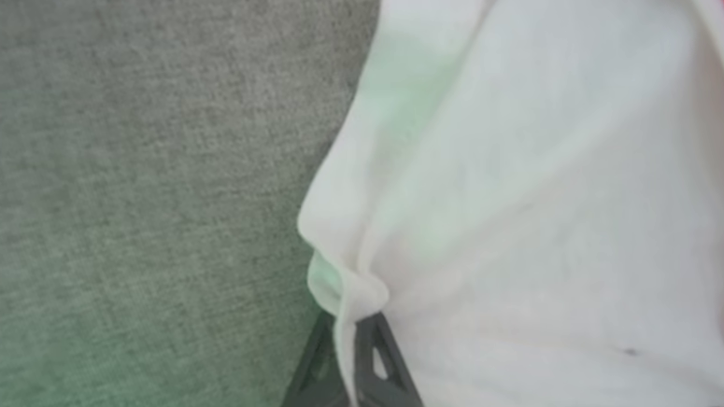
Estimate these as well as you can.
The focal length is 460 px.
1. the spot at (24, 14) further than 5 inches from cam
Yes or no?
no
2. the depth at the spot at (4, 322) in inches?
I'd say 2.9 inches.
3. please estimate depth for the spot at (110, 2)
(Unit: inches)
3.1 inches.
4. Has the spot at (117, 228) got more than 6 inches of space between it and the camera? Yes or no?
no
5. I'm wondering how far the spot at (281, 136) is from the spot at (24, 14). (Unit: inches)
About 1.8 inches, straight-line.
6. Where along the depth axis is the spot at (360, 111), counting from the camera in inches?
It's roughly 3.4 inches from the lens.
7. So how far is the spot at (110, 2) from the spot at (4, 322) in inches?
About 2.2 inches, straight-line.
